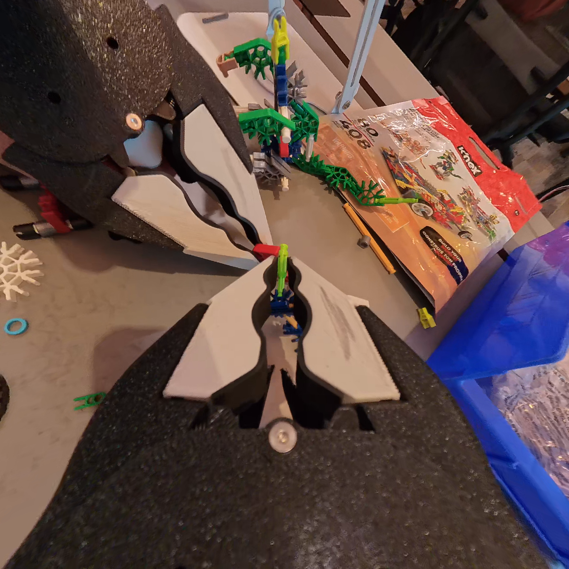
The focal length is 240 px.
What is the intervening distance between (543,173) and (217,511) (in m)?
3.514

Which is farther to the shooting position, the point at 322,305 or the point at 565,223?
the point at 565,223

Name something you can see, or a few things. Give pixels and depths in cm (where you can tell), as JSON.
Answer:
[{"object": "grey table", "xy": [317, 221], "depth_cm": 23.5}, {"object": "lime green rod", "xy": [281, 271], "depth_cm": 13.8}, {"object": "blue ring", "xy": [15, 326]}]

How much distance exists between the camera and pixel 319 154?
0.235 metres

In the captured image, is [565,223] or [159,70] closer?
[159,70]

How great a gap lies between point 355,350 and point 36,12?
0.500 ft

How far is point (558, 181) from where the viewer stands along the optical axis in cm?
233.3

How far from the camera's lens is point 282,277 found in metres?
0.137

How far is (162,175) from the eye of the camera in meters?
0.118

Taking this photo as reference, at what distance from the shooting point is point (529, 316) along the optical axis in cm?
16.6

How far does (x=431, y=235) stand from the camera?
0.857ft

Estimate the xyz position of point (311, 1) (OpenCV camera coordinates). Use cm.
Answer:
(4.4, -45.7, 38.6)

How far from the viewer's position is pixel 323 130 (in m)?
0.266

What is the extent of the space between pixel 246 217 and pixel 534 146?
367.1 centimetres

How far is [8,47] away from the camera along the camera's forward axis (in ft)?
0.256

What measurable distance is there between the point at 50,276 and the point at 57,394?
0.235 ft

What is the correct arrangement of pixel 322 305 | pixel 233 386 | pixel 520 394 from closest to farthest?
pixel 233 386 < pixel 322 305 < pixel 520 394

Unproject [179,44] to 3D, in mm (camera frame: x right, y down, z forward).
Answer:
(-46, -106, 105)
